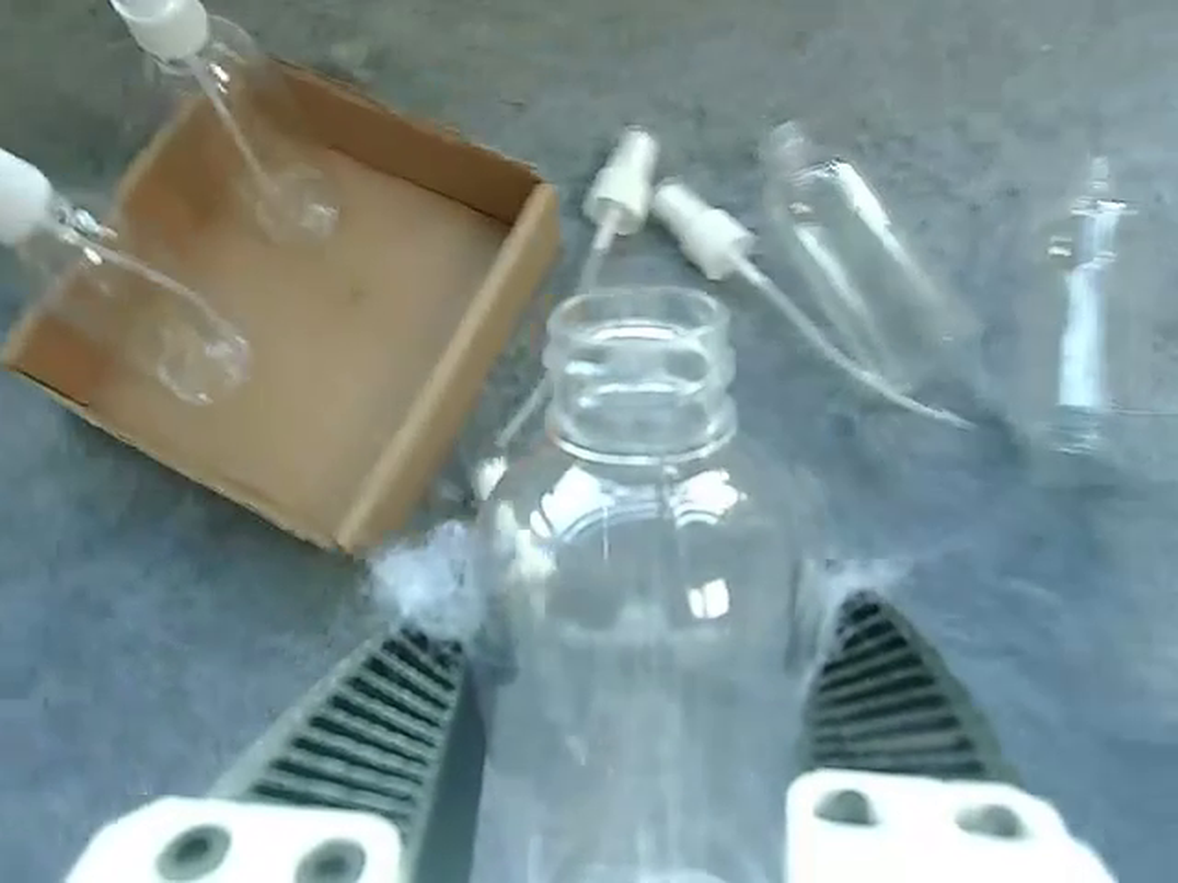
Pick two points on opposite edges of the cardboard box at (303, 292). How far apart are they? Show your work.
Physical size ≈ 15.3 cm
Opposite edges: (118, 193), (479, 387)
Size in the image = sqrt((479 - 118)^2 + (387 - 193)^2) = 410 px
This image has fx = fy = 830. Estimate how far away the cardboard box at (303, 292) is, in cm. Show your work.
Depth = focal length * physical size / size in the image = 830 * 15.3 / 410 = 31.0 cm
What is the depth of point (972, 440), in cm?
29.8
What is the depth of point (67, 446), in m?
0.330
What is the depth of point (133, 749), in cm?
29.8
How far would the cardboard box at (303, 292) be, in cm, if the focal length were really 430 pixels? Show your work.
Depth = focal length * physical size / size in the image = 430 * 15.3 / 410 = 16.0 cm
